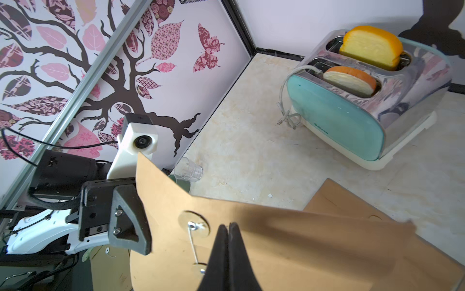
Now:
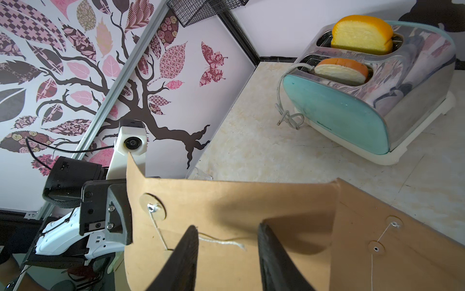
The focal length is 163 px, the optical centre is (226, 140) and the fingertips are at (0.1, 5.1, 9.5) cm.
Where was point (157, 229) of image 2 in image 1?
[192, 244]
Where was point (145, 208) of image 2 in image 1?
[184, 225]
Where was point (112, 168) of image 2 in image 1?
[116, 167]
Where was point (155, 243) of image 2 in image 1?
[184, 256]
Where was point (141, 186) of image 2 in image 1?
[182, 202]
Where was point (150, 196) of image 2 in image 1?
[193, 214]
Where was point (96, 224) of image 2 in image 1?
[97, 228]
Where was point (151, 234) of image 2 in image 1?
[182, 248]
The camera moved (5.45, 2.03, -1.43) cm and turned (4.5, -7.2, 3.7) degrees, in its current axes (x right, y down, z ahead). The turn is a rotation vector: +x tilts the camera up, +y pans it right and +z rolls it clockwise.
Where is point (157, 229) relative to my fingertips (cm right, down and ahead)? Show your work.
Match in image 1: (192, 244)
Lens distortion: small
Corrected for the turn = (192, 244) rotated by (-4.5, 7.2, -3.7) degrees = (219, 263)
Parallax in x = 219 - 157 = 62 px
Pixels from centre = 219 - 226 = -7 px
Depth = (focal length × move right - pixels from centre × move ahead) / parallax = (163 × 5.45 - (-7) × (-1.43)) / 62 = (888.35 - 10.01) / 62 = 878.34 / 62 = 14.2 cm
Right of the camera ≈ -6.0 cm
Down from the camera ≈ 7.2 cm
From the fingertips = (right, down, depth) - fingertips = (-6.0, 7.2, 14.2) - (0.1, 5.1, 9.5) = (-6.1, 2.1, 4.7) cm
Is that point where the fingertips would close? no
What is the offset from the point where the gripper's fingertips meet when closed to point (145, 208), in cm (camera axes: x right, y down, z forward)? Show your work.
Match in image 1: (184, 225)
Lens distortion: small
Corrected for the turn = (184, 225) rotated by (-4.5, 7.2, -3.7) degrees = (210, 242)
Parallax in x = 210 - 145 = 65 px
Pixels from centre = 210 - 226 = -16 px
Depth = (focal length × move right - pixels from centre × move ahead) / parallax = (163 × 5.45 - (-16) × (-1.43)) / 65 = (888.35 - 22.88) / 65 = 865.47 / 65 = 13.3 cm
Right of the camera ≈ -6.6 cm
Down from the camera ≈ 5.2 cm
From the fingertips = (right, down, depth) - fingertips = (-6.6, 5.2, 13.3) - (0.1, 5.1, 9.5) = (-6.7, 0.1, 3.8) cm
Is that point where the fingertips would close? no
